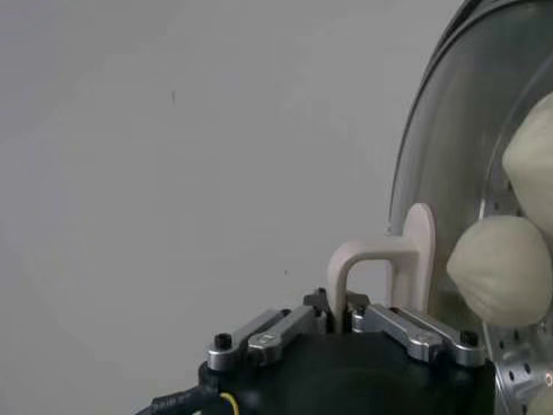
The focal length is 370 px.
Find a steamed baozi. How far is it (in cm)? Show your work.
Pixel: (500, 271)
Edges: (475, 224), (537, 322)
Apparent span = √((537 − 475)² + (322 − 224)²) = 116 px
True span ≈ 7.2 cm
Distance = focal length × true span ÷ apparent span = 370 × 7.2 ÷ 116 = 23.0 cm
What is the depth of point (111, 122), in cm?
46.2
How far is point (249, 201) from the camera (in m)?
0.477
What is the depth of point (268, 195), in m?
0.477
